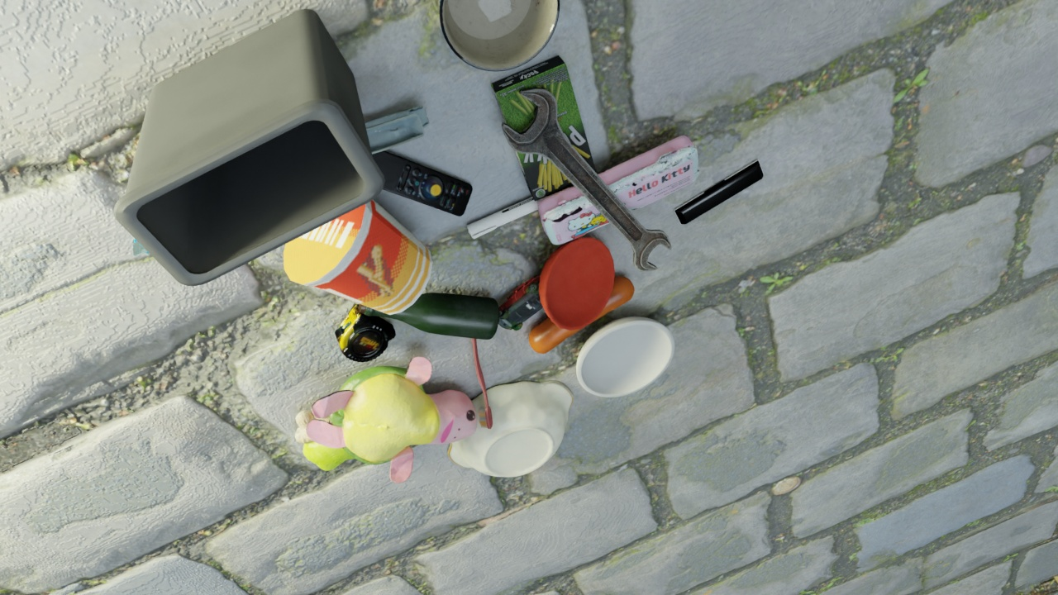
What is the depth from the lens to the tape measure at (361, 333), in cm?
96.6
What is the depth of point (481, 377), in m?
1.045
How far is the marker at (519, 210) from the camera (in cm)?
91.6
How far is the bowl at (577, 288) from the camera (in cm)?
97.5
